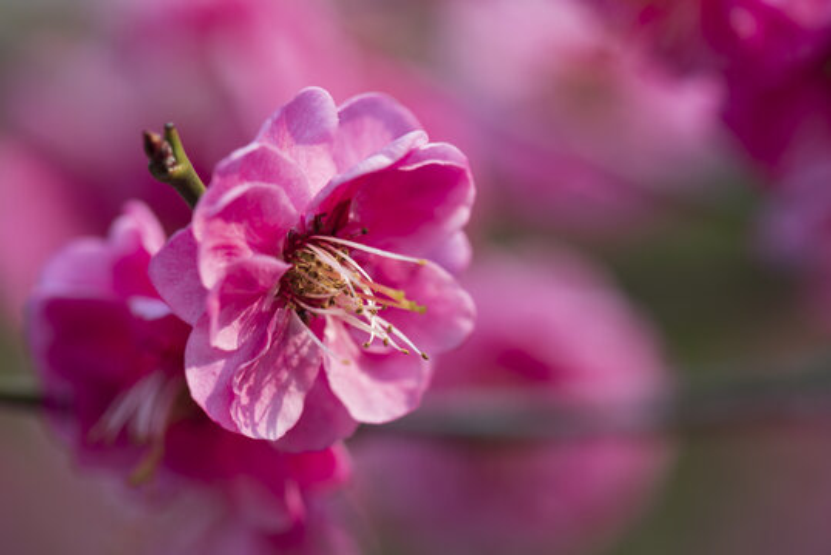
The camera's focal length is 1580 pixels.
sensor-to-layered petal seen at x=410, y=201 distance - 12.4cm
the flower center seen at x=346, y=290 depth (from camera) - 12.6cm
front-most of the pink flower seen at x=321, y=270, the point at x=817, y=57 - the pink flower seen at x=321, y=270
depth to the green stem segment - 11.2cm
the pink petal seen at x=253, y=378 distance from lens - 12.0cm
d(the green stem segment seen at x=173, y=164, the layered petal seen at x=410, y=201) - 2.1cm
distance between the pink petal seen at x=253, y=378 and the flower center seen at x=346, y=290 - 1.1cm
